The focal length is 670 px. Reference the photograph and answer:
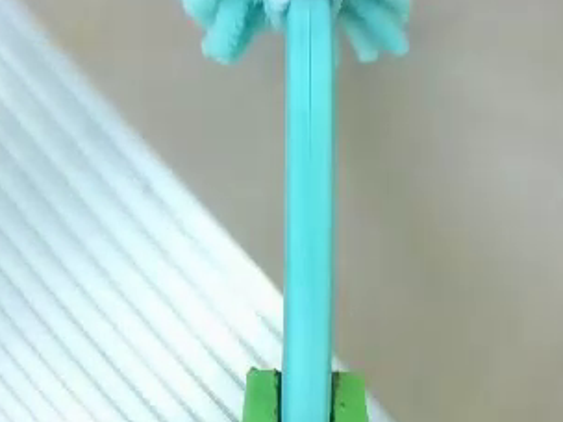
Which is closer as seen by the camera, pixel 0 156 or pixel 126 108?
pixel 126 108

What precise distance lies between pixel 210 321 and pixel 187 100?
0.784 ft

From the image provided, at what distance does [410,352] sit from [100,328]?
32.0cm

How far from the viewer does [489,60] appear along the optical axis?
0.37 metres

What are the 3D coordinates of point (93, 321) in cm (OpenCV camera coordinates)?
(-17.7, 10.4, 60.6)

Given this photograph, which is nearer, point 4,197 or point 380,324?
point 380,324

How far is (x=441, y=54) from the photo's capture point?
377mm

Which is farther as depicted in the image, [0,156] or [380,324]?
[0,156]

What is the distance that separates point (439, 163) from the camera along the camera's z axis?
1.270 feet

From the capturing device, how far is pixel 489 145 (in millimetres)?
379

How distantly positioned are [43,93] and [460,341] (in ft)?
1.39

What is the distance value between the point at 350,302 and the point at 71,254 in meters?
0.31

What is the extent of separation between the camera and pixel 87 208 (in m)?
0.59

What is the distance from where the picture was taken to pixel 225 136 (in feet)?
1.35

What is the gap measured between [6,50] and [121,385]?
1.111 feet

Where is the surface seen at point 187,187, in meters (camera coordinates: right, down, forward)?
(-0.059, -0.015, 0.420)

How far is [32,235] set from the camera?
0.61 meters

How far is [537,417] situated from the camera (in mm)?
398

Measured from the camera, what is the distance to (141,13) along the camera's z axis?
408 mm

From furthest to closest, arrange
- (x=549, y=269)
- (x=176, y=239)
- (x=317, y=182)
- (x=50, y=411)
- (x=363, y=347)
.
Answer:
(x=50, y=411)
(x=176, y=239)
(x=363, y=347)
(x=549, y=269)
(x=317, y=182)

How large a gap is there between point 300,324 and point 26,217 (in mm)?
539

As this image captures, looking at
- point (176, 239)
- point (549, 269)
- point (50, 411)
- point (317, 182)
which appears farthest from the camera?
point (50, 411)

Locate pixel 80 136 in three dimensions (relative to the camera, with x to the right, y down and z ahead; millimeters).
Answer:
(-181, -68, 582)
